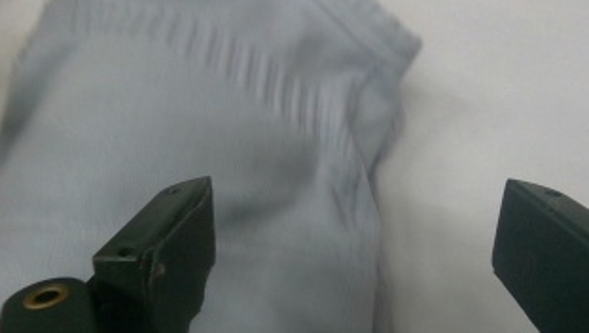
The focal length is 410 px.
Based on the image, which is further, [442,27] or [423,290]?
[442,27]

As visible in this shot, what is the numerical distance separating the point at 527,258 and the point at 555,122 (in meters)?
0.113

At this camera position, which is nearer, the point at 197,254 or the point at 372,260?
the point at 197,254

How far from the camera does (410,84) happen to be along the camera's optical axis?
0.197 metres

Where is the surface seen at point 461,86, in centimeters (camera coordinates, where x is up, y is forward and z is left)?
(3.8, 19.0, -7.8)

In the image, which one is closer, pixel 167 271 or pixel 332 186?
pixel 167 271

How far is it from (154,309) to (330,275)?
0.071 m

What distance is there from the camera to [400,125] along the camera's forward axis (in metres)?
0.185

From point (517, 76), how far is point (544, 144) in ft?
0.129

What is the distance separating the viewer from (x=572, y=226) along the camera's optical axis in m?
0.071

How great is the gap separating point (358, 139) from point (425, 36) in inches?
3.13

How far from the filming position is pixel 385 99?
0.181 m

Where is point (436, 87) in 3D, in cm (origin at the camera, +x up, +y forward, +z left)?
(3.7, 19.3, -6.7)

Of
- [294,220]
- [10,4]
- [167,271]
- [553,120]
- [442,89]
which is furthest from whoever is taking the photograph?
[10,4]

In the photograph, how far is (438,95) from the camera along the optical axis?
0.190 meters

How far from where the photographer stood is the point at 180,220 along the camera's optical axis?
0.255 ft

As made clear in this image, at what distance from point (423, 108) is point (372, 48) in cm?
3.6

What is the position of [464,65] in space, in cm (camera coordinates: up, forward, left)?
(4.9, 19.7, -8.3)

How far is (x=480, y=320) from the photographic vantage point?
13.4 cm

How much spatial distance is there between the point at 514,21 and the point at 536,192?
15.8 cm

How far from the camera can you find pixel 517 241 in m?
0.086

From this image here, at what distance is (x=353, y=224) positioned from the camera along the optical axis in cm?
14.8

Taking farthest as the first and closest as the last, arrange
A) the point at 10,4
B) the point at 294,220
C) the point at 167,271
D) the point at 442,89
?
1. the point at 10,4
2. the point at 442,89
3. the point at 294,220
4. the point at 167,271
